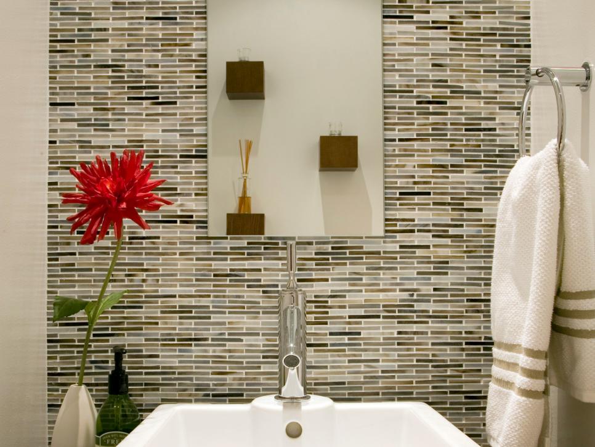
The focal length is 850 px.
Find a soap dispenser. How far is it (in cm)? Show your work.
Pixel: (117, 406)
Endpoints: (112, 444), (122, 347)
Apparent size = √((122 − 112)² + (444 − 347)²) = 98 px
Actual size ≈ 14.4 cm
Distance from the camera = focal length × actual size / apparent size = 850 × 14.4 / 98 = 124.9 cm
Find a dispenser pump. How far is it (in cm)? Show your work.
Pixel: (118, 373)
Endpoints: (117, 394), (119, 346)
Apparent size = √((119 − 117)² + (394 − 346)²) = 48 px
Actual size ≈ 7.1 cm
Distance from the camera = focal length × actual size / apparent size = 850 × 7.1 / 48 = 125.7 cm
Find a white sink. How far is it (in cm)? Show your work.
Pixel: (309, 418)
Endpoints: (119, 445), (474, 442)
Apparent size = √((474 − 119)² + (445 − 442)²) = 355 px
Actual size ≈ 52.6 cm
Distance from the camera = focal length × actual size / apparent size = 850 × 52.6 / 355 = 125.9 cm
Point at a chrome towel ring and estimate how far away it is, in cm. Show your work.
Pixel: (560, 103)
Endpoints: (518, 151), (585, 62)
Apparent size = √((585 − 518)² + (151 − 62)²) = 111 px
Actual size ≈ 15.3 cm
Distance from the camera = focal length × actual size / apparent size = 850 × 15.3 / 111 = 117.2 cm
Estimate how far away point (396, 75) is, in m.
1.390
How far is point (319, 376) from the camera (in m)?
1.363
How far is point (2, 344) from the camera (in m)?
1.220
